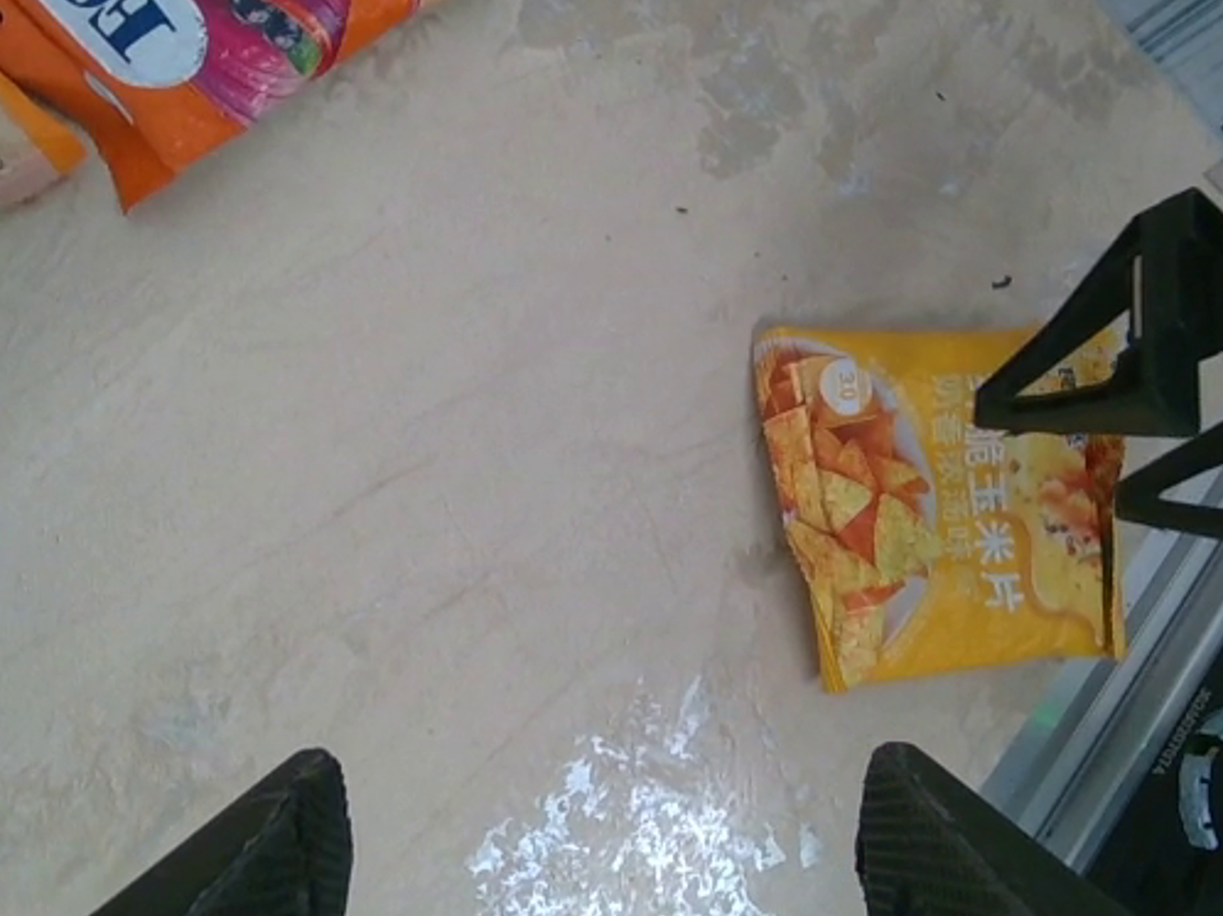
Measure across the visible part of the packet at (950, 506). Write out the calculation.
Actual size: about 12.4 cm
Endpoints: (928, 335), (972, 666)
Size in pixels = sqrt((972 - 928)^2 + (666 - 335)^2) = 334 px
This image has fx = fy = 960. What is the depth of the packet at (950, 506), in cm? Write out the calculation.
Depth = focal length * actual size / size in pixels = 960 * 12.4 / 334 = 35.6 cm
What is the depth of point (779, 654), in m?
0.345
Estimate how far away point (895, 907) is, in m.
0.086
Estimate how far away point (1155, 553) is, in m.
0.406
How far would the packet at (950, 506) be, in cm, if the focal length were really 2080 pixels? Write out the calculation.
Depth = focal length * actual size / size in pixels = 2080 * 12.4 / 334 = 77.2 cm
